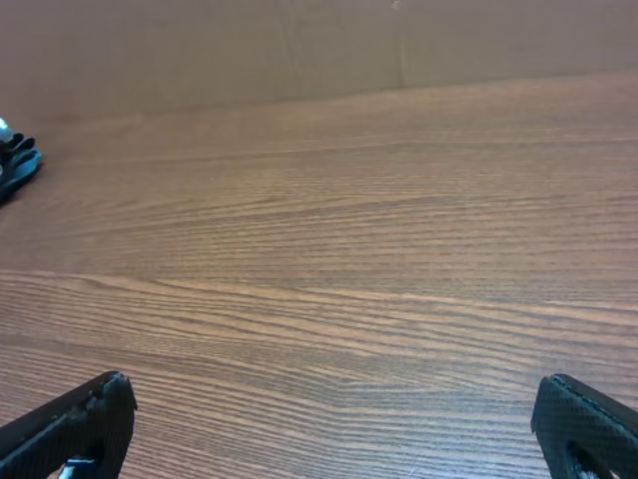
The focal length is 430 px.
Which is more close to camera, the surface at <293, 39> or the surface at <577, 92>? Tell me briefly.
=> The surface at <577, 92>, by the look of it.
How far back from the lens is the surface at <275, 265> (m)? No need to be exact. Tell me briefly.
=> Its depth is about 0.37 meters.
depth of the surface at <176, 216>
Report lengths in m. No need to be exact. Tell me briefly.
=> Estimated at 0.46 meters.
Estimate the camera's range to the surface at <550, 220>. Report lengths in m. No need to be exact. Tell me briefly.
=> It's roughly 0.34 meters from the lens.
